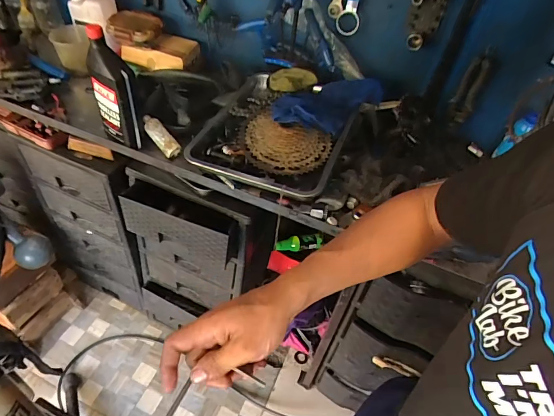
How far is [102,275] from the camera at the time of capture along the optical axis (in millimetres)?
1440

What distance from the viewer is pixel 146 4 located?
1096 mm

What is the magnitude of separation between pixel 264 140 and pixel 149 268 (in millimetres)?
700

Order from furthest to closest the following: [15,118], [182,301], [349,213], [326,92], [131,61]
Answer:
1. [182,301]
2. [131,61]
3. [15,118]
4. [326,92]
5. [349,213]

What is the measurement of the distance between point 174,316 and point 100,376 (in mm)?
361

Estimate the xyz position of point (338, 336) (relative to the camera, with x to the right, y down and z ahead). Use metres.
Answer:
(0.168, 0.354, 1.069)

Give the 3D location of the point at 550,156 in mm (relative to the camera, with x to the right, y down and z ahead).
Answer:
(193, -36, 281)

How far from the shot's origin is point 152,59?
1075mm

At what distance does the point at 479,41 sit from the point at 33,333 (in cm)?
161.6

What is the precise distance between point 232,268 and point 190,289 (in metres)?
0.259

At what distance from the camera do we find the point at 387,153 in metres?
0.908

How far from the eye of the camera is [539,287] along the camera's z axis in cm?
25.5

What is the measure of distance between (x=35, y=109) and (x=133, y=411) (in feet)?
3.305

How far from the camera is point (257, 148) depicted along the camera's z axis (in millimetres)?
783

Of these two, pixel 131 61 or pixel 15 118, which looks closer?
pixel 15 118

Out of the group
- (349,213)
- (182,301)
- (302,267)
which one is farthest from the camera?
(182,301)

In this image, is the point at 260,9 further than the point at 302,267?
Yes

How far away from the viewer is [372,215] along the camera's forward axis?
46.7 centimetres

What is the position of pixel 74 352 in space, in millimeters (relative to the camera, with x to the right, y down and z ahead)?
(-759, 539, 1397)

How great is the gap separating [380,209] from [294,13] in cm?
55.5

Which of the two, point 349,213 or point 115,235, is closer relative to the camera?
point 349,213

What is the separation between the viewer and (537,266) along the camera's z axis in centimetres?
26.3

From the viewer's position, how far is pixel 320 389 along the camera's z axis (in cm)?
133.1
